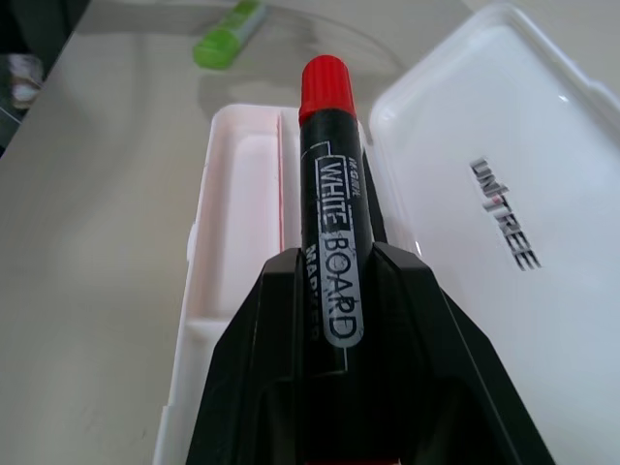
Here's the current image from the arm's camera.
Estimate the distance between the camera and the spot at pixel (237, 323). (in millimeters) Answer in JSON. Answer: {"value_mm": 70}
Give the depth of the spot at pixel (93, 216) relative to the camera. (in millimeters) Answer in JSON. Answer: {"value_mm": 194}
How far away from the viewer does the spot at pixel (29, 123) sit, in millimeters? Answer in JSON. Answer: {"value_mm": 237}
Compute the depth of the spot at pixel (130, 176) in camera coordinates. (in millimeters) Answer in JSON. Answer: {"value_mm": 213}
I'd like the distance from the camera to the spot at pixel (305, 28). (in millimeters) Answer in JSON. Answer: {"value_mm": 342}
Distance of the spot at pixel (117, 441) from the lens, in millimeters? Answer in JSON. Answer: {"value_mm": 128}
